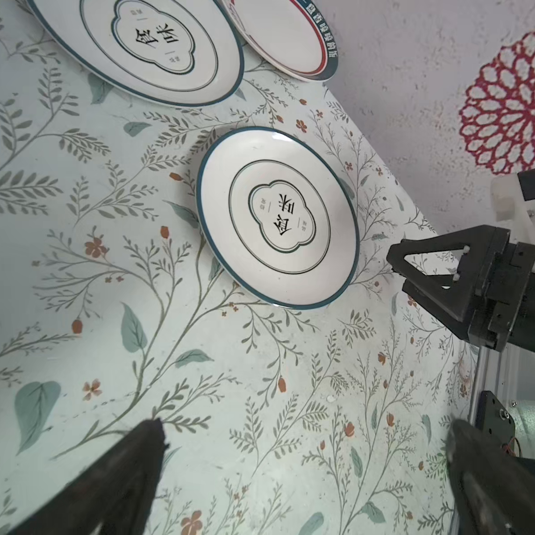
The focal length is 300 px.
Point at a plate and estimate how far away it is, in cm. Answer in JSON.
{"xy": [277, 218], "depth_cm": 30.0}
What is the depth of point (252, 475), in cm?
22.0
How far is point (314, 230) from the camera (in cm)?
32.3
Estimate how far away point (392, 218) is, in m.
0.419
